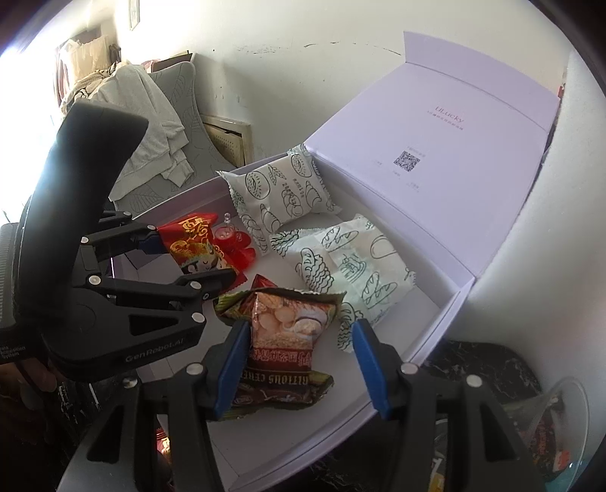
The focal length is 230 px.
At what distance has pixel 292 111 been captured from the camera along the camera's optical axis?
527 mm

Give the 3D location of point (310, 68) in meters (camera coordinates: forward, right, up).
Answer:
(0.403, 0.020, 0.451)

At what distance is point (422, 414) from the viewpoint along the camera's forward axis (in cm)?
5.0

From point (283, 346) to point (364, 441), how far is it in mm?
103

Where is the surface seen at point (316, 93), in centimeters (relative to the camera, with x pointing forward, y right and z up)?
(44.3, 3.7, 39.6)

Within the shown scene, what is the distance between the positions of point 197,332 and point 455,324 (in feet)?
0.613

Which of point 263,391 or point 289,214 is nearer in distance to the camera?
point 263,391

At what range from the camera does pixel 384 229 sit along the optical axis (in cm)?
20.3

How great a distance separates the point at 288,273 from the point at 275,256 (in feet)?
0.073

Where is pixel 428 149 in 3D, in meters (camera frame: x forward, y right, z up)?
(0.178, 0.121, 0.107)

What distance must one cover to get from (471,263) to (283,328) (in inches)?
5.77

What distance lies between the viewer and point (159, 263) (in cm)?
20.7

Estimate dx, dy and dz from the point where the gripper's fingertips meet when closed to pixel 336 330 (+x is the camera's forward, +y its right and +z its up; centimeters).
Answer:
(4.6, 2.6, -1.7)

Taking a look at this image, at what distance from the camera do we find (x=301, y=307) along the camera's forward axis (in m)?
0.123

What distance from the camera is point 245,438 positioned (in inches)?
4.90

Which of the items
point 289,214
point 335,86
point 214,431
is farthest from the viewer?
point 335,86

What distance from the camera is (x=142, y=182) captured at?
0.576 meters

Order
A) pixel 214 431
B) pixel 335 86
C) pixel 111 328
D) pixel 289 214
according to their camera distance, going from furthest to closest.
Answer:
pixel 335 86 > pixel 289 214 > pixel 214 431 > pixel 111 328

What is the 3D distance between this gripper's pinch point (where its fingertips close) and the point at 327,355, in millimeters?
51

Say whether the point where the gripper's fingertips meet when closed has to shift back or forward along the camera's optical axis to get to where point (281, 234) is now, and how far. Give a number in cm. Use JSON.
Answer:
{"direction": "forward", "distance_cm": 6.1}

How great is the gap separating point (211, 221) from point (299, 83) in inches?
19.63

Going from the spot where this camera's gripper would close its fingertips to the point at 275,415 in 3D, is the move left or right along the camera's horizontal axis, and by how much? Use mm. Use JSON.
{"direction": "left", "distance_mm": 19}

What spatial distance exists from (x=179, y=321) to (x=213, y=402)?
0.051 meters

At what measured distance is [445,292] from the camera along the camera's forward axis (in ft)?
0.567

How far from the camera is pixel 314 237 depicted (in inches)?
7.00

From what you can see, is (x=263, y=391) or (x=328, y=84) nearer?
(x=263, y=391)

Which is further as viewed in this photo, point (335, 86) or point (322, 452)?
point (335, 86)
